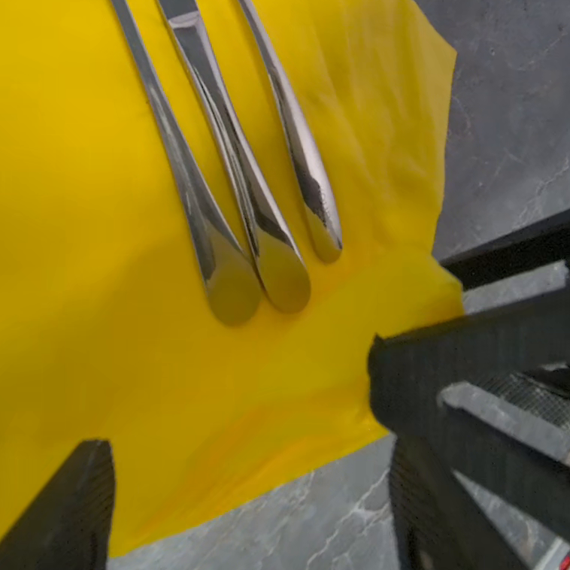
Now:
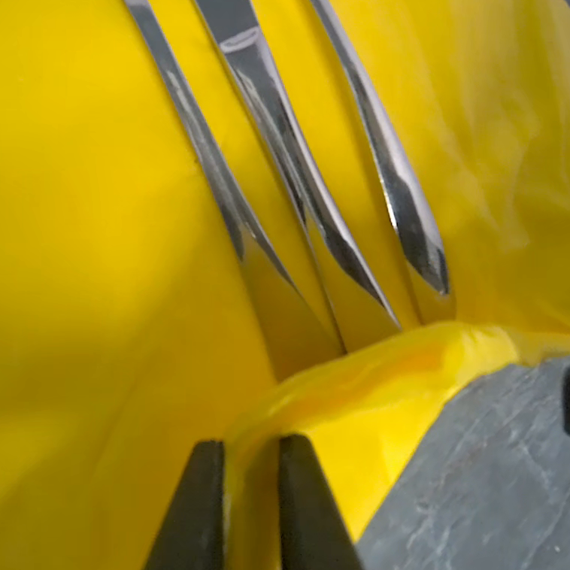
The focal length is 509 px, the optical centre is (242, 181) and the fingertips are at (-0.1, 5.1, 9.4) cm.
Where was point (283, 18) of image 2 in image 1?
[216, 8]
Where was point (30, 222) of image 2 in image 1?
[23, 128]
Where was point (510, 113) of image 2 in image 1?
[387, 102]
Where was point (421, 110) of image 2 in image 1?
[319, 89]
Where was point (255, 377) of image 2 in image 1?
[184, 271]
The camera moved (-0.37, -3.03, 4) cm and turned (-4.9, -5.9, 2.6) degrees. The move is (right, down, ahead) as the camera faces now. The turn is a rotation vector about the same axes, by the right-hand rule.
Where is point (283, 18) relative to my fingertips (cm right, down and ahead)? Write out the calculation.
Match in image 1: (216, 8)
Lens distortion: small, but non-square pixels can throw off triangulation
Estimated depth ≈ 12.3 cm
Right of the camera ≈ 1.0 cm
Down from the camera ≈ -3.7 cm
From the fingertips = (right, down, depth) - fingertips = (1.0, -3.7, 12.3) - (-0.1, 5.1, 9.4) = (1.1, -8.8, 2.9) cm
Between the fingers? no
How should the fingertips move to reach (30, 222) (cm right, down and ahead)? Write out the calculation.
Match in image 1: (23, 128)
Lens distortion: small
With the camera's turn undone = (23, 128) rotated by (4.9, 5.9, -2.6) degrees = (78, 95)
Shift in y = 95 - 222 = -127 px
Pixels from centre = 95 - 181 = -86 px
Depth = (focal length · move down - pixels from centre · move ahead) / shift = (509 · (-3.03) - (-86) · 4) / (-127) = (-1542.27 - (-344)) / (-127) = -1198.27 / (-127) = 9.4 cm
Right of the camera = (x - centre x) · depth / focal length = (30 - 242) · 9.4 / 509 = -3.9 cm
Down from the camera = (y - centre y) · depth / focal length = (222 - 181) · 9.4 / 509 = 0.8 cm
From the fingertips = (right, down, depth) - fingertips = (-3.9, 0.8, 9.4) - (-0.1, 5.1, 9.4) = (-3.8, -4.3, 0.0) cm
Between the fingers? no
